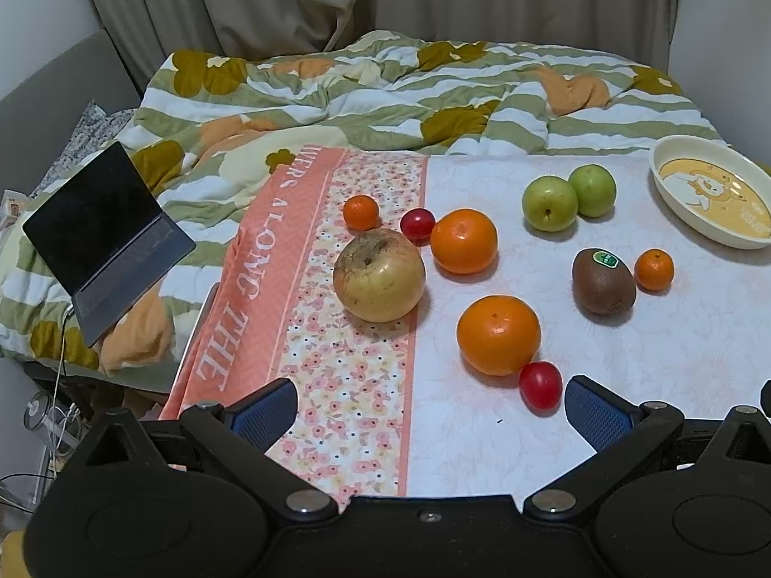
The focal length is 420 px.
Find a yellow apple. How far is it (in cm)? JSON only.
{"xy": [379, 275], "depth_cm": 29.7}
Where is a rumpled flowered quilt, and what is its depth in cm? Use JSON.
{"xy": [376, 94], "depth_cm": 93.8}
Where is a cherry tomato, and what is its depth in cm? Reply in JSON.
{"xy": [418, 225], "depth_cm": 38.3}
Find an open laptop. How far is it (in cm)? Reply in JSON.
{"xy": [105, 239], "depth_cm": 69.9}
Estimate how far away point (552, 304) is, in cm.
34.3
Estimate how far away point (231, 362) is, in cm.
30.9
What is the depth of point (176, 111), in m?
0.933
